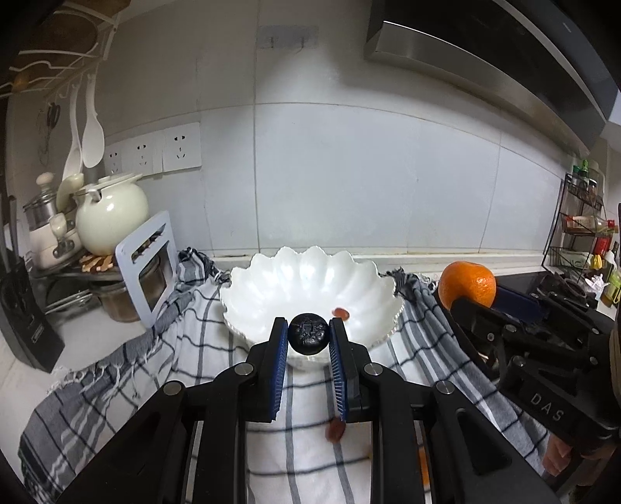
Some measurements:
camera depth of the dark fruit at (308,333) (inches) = 4.5
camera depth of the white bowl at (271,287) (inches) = 17.3
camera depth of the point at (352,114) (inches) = 14.8
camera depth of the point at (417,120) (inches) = 15.1
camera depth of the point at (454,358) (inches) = 10.9
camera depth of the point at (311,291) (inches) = 17.9
